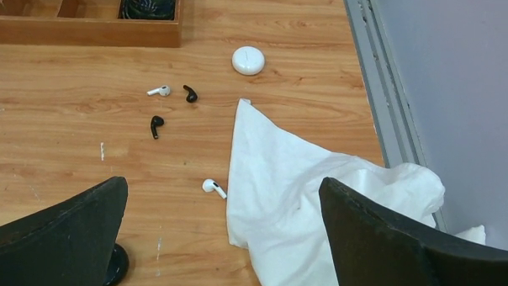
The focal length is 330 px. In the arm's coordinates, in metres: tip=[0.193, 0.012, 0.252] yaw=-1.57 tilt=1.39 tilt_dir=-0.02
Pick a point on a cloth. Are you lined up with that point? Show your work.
Cloth: at (306, 205)
Going straight down, the gripper lands at: (212, 271)
Error right in the picture ≈ 0.100 m
Error up in the picture ≈ 0.063 m
Picture right, in the arm's axes = (cos(yaw), sin(yaw)) = (cos(-1.57), sin(-1.57)) = (0.001, -1.000)
Picture up, in the arm's axes = (-sin(yaw), cos(yaw)) = (1.000, 0.001)
Move = error right × picture right + error up × picture up = 0.100 × (0.001, -1.000) + 0.063 × (1.000, 0.001) = (0.063, -0.100) m
Goal = tip + move = (0.193, 0.012) + (0.063, -0.100) = (0.256, -0.088) m
Length of the move = √(0.063² + (-0.100)²) = 0.118 m
Lined up (within 0.02 m)? 0.118 ≥ 0.02, so no
